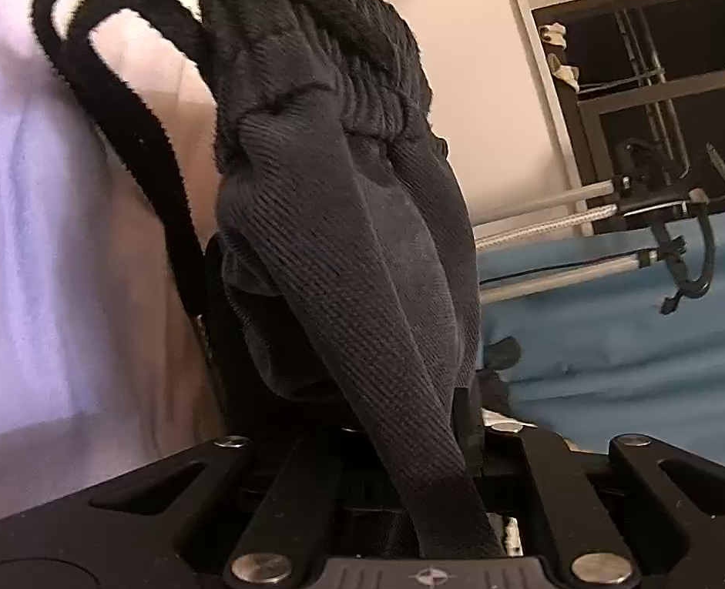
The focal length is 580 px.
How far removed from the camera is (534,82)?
1.42 metres

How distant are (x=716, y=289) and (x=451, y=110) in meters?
0.85

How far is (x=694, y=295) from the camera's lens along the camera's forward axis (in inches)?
38.20

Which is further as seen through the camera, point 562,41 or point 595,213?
point 562,41

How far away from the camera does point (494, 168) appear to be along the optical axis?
4.825 feet

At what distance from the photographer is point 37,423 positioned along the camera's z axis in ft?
0.47

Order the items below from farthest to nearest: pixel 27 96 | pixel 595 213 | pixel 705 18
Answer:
pixel 705 18
pixel 595 213
pixel 27 96

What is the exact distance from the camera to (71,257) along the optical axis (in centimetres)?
16.9

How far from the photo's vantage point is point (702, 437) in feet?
4.40

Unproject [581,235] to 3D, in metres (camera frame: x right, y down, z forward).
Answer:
(0.502, -0.133, 1.267)

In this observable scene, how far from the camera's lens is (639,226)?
1215mm

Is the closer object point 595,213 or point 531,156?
point 595,213

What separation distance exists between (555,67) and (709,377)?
3.089ft

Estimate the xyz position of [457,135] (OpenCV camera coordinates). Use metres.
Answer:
(0.248, -0.423, 1.493)

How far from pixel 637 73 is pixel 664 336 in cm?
75.2

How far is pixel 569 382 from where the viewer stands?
143.3 cm

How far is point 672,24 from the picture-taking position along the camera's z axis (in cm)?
137.2

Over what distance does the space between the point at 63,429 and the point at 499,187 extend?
1.43 m

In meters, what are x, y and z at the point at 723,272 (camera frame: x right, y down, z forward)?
(0.899, -0.045, 1.250)

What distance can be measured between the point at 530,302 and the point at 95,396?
1365 millimetres

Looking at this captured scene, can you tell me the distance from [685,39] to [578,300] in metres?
0.84

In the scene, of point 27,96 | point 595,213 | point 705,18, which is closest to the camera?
point 27,96

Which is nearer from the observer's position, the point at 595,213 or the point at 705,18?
the point at 595,213
